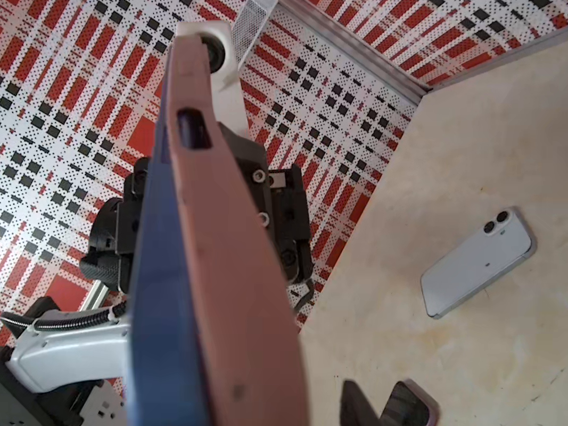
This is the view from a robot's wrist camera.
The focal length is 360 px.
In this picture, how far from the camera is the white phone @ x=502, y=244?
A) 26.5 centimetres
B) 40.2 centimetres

B)

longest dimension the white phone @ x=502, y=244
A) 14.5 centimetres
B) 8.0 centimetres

A)

